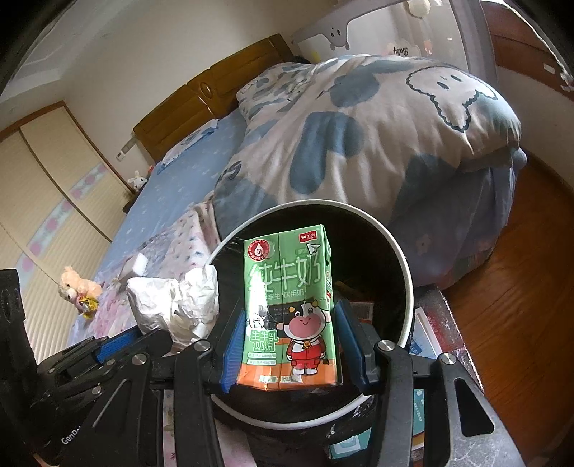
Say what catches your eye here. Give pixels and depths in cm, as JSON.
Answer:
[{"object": "green milk carton", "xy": [290, 312], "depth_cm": 10.1}]

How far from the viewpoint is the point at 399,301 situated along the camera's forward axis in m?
0.139

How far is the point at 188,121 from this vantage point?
178.3 centimetres

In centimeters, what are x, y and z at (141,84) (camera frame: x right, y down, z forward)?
(-155.6, -165.5, 139.8)

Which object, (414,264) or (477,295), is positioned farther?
(477,295)

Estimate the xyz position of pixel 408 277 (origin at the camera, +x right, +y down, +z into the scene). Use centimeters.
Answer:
(7.7, 2.1, 13.2)

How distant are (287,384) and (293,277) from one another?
0.171 ft

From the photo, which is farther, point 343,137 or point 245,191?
point 245,191

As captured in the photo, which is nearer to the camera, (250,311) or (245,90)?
(250,311)

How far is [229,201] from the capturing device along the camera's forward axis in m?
0.334

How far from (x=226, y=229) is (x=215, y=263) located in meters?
0.107

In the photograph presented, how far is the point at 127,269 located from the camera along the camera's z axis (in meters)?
0.363

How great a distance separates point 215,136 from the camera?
135.8 cm

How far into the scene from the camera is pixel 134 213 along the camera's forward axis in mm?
1178

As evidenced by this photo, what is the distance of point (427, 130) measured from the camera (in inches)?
8.35

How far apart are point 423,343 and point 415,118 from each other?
0.334 meters

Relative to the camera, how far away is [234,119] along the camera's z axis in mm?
1481

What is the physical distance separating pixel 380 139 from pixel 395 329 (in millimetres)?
220
